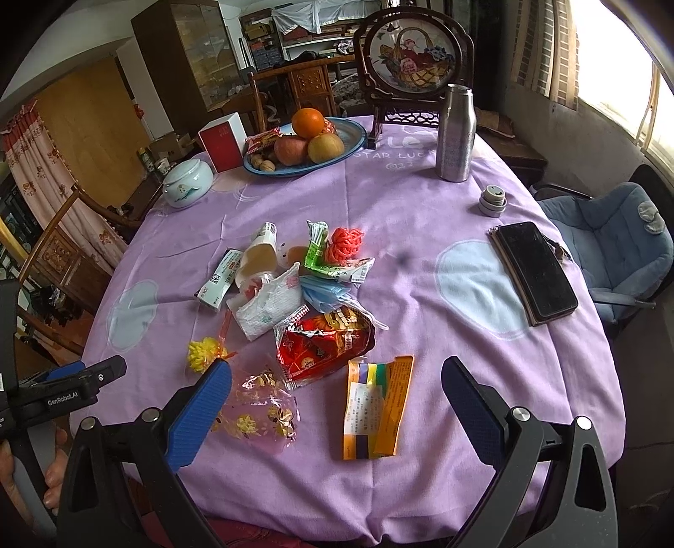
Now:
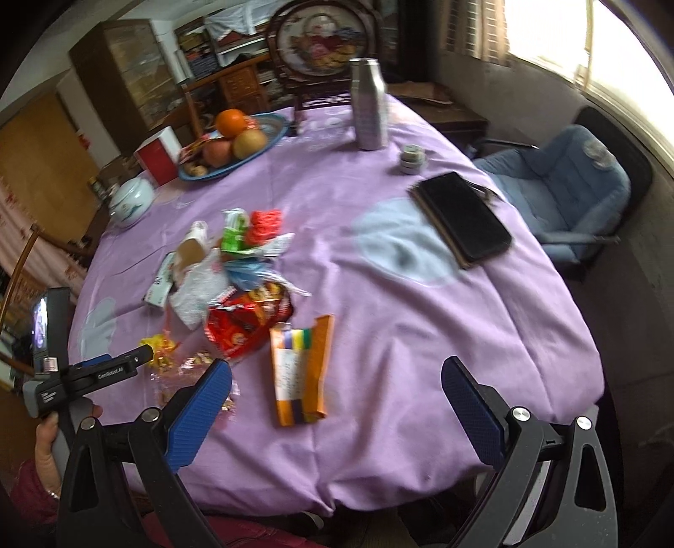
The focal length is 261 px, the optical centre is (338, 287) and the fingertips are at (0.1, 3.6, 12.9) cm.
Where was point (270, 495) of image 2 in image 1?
[318, 524]
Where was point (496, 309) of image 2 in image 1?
[553, 369]
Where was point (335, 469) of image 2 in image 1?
[390, 506]
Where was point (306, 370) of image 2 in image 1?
[378, 408]
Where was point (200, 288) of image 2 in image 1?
[271, 301]
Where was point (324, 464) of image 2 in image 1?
[378, 500]
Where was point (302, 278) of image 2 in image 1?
[381, 309]
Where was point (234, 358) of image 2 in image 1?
[297, 382]
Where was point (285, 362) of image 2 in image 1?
[357, 396]
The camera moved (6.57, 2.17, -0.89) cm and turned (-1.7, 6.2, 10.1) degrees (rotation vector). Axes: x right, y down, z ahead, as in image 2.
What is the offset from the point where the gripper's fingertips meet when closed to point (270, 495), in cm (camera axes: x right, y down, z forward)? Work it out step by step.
Match in image 1: (318, 524)
Lens distortion: too large to triangulate
Estimated depth ≈ 18.2 cm
Right of the camera ≈ -6.5 cm
Down from the camera ≈ 19.7 cm
From the fingertips = (right, down, depth) - fingertips = (-6.5, 19.7, 18.2) - (0.1, 3.6, 12.9) = (-6.6, 16.1, 5.3) cm
If I closed now, would that point be between the fingertips? no
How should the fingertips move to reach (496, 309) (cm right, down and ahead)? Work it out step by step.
Match in image 1: (553, 369)
Lens distortion: too large to triangulate
Estimated depth ≈ 26.0 cm
Right of the camera ≈ 18.2 cm
Down from the camera ≈ 2.6 cm
From the fingertips = (right, down, depth) - fingertips = (18.2, 2.6, 26.0) - (0.1, 3.6, 12.9) = (18.1, -1.0, 13.1) cm
If I closed now, would that point be between the fingertips? no
